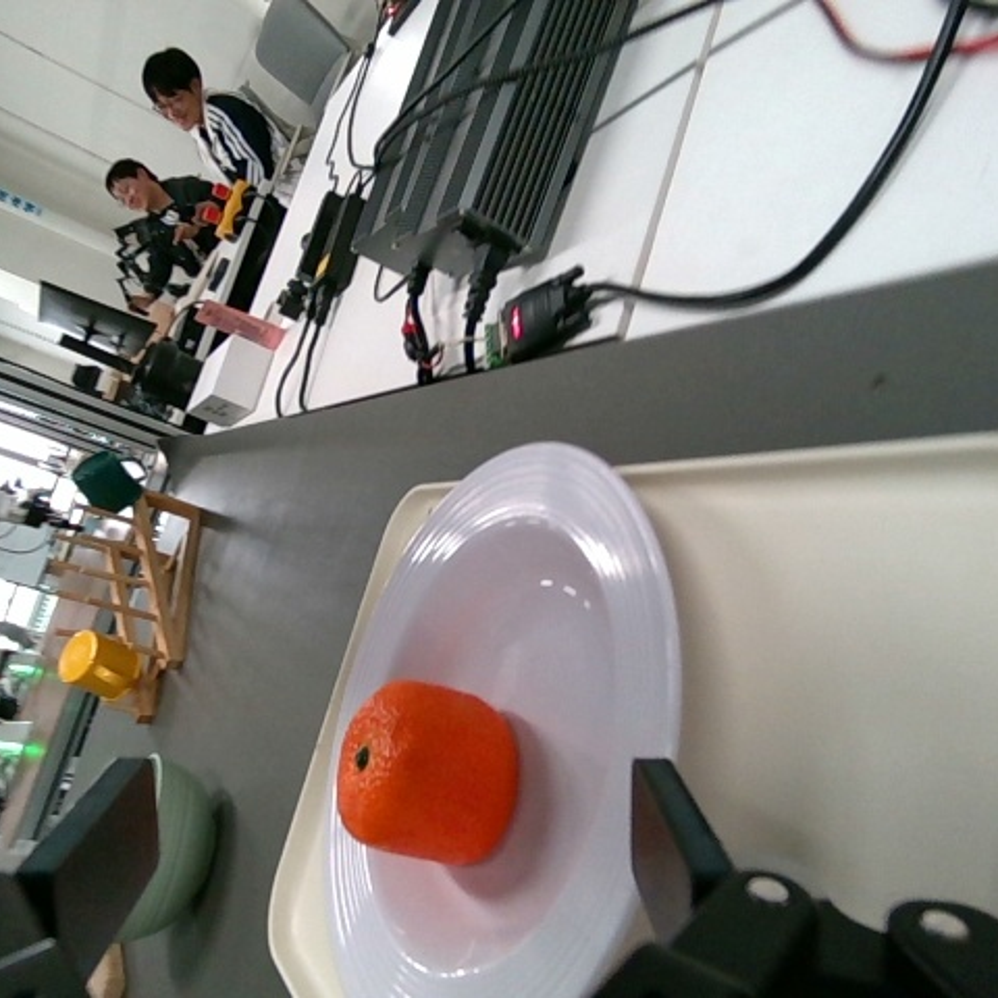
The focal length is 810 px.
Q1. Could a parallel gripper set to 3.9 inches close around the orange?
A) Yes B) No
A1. A

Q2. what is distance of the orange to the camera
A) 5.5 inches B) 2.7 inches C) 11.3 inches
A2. C

